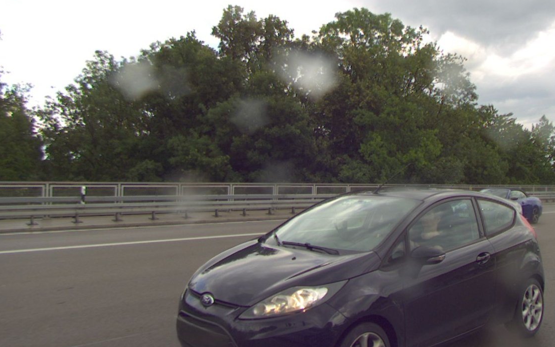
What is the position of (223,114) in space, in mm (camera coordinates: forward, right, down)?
(39672, -4263, -4492)

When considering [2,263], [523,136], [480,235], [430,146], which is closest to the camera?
[480,235]

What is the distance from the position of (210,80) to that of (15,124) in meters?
20.5

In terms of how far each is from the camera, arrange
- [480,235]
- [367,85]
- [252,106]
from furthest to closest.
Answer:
[367,85]
[252,106]
[480,235]

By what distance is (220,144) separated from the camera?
44.8m

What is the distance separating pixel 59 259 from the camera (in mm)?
9674

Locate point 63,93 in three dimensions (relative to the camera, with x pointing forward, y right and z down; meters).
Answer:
(48.78, -20.50, -7.32)

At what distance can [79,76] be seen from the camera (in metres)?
44.5

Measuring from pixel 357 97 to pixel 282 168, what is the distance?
26.8 feet

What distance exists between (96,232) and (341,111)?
99.4ft

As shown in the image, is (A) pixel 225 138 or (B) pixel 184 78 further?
(B) pixel 184 78

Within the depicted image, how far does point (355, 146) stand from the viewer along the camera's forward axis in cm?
4158

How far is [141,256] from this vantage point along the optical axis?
9.96m

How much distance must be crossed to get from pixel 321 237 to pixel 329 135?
3846 centimetres

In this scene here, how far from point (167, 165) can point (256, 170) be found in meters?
10.8

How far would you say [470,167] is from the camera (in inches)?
1565

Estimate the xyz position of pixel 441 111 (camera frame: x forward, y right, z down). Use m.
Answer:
(42.84, 14.47, -5.19)

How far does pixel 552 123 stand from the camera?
47246 mm

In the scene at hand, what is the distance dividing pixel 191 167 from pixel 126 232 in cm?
2543

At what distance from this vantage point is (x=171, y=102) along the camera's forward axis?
1682 inches

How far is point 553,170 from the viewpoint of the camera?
4541cm

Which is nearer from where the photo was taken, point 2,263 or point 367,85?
point 2,263

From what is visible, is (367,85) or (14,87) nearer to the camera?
(367,85)
